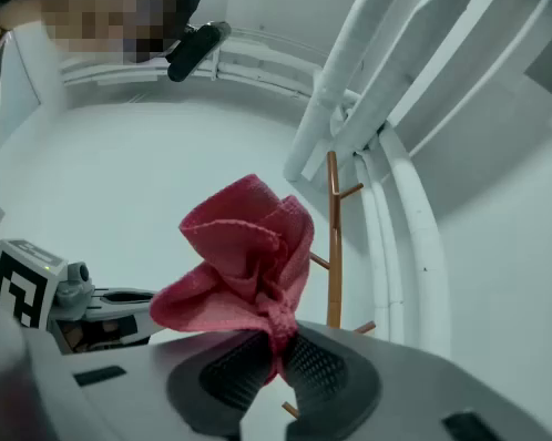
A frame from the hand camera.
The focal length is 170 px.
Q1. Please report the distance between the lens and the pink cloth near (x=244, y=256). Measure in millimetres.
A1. 96 millimetres

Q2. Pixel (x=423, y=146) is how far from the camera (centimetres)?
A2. 60.0 centimetres

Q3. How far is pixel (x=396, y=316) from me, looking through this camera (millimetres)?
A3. 372 millimetres

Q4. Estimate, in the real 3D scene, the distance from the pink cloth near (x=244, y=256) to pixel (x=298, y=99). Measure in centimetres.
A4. 140.3 centimetres

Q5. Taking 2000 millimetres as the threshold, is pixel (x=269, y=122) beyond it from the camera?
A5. no

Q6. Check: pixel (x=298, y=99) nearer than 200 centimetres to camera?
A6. yes

